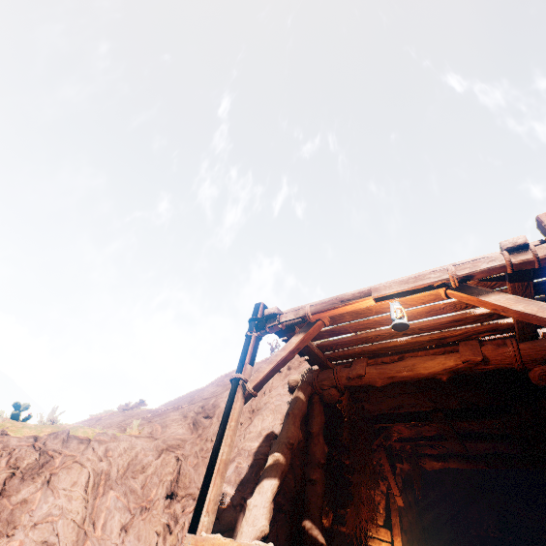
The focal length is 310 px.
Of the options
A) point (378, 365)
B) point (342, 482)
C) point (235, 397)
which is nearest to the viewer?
point (235, 397)

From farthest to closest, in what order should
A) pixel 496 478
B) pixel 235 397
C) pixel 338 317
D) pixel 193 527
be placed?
pixel 496 478 > pixel 338 317 > pixel 235 397 > pixel 193 527

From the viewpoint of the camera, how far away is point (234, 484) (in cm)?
526

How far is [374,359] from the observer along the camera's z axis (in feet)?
22.2

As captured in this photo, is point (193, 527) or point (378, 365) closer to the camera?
point (193, 527)

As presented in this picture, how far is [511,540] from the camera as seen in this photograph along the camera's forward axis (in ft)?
42.1

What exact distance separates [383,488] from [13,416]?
9472mm

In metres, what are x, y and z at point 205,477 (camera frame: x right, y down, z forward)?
(-0.98, 3.02, 4.45)

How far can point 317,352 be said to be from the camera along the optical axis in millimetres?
6590

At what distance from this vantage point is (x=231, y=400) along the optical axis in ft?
16.7

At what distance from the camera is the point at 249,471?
214 inches

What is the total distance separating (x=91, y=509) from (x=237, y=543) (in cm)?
274

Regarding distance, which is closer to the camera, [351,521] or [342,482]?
[351,521]

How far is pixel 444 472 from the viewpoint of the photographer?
1293 centimetres

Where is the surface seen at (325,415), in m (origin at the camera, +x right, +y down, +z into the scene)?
(1.31, 3.57, 7.53)

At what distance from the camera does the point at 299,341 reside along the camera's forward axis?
5274 millimetres

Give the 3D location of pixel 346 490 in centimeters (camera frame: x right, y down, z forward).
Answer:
(187, 561, 774)

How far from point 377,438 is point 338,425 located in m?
1.61

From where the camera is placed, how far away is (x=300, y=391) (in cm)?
680

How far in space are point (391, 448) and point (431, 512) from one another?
22.2 feet

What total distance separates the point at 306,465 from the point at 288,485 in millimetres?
699

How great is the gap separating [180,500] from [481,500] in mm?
14086
